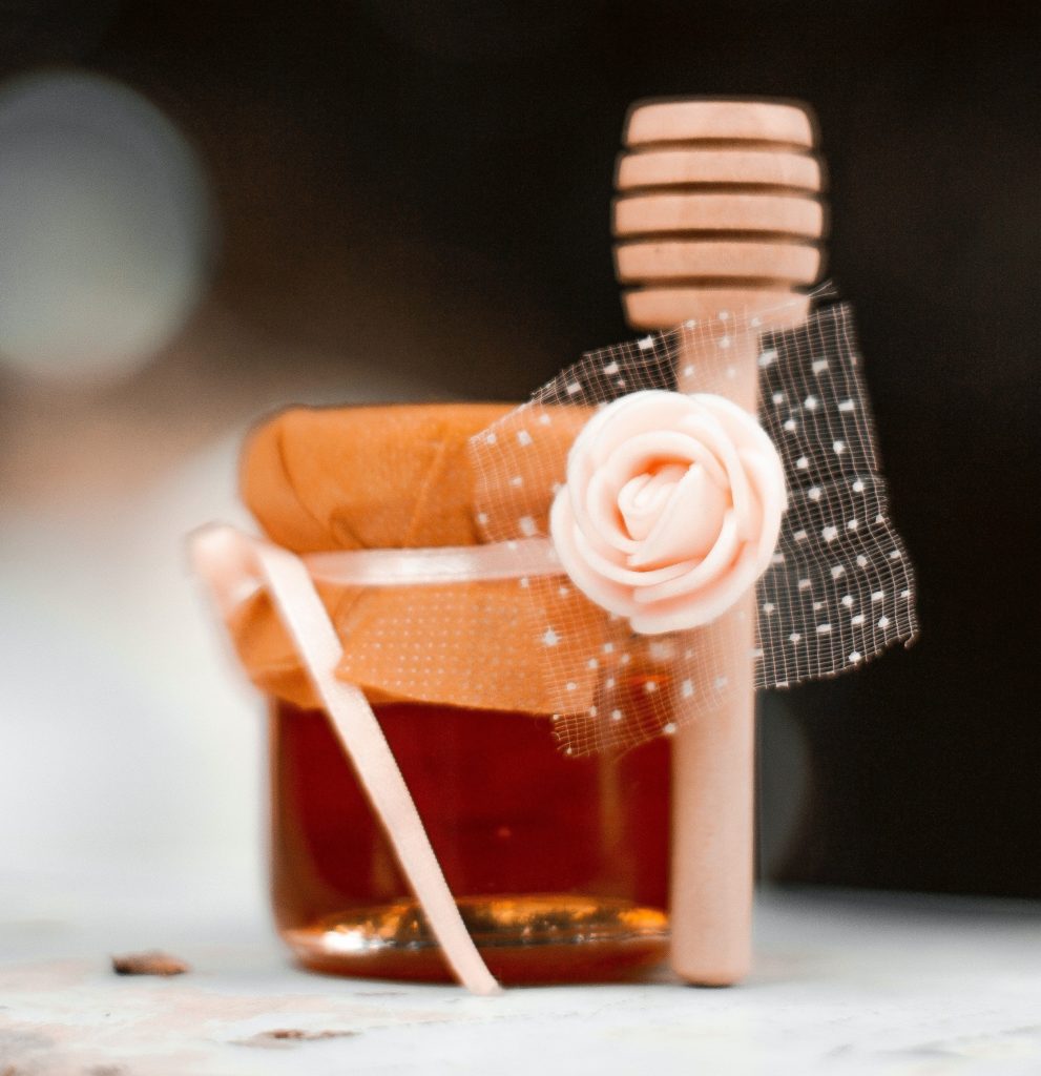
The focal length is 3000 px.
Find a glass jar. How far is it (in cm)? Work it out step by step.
Location: (490, 846)
Endpoints: (273, 826), (667, 868)
Span in the image = √((667 − 273)² + (868 − 826)²) = 396 px
Actual span ≈ 4.5 cm
Distance = focal length × actual span / span in the image = 3000 × 4.5 / 396 = 34.1 cm
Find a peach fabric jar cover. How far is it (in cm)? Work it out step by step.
Location: (392, 510)
Endpoints: (308, 410), (476, 707)
Span in the image = √((476 − 308)² + (707 − 410)²) = 341 px
Actual span ≈ 3.9 cm
Distance = focal length × actual span / span in the image = 3000 × 3.9 / 341 = 34.3 cm
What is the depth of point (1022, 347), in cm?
40.9
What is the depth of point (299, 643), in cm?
34.4
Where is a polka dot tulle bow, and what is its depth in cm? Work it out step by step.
Location: (696, 522)
Endpoints: (545, 674), (858, 354)
Span in the image = √((858 − 545)² + (674 − 354)²) = 448 px
Actual span ≈ 5.1 cm
Distance = focal length × actual span / span in the image = 3000 × 5.1 / 448 = 34.2 cm
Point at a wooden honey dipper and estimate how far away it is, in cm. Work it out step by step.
Location: (672, 273)
Endpoints: (711, 984), (717, 99)
Span in the image = √((717 − 711)² + (984 − 99)²) = 885 px
Actual span ≈ 10.1 cm
Distance = focal length × actual span / span in the image = 3000 × 10.1 / 885 = 34.2 cm
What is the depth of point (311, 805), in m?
0.354
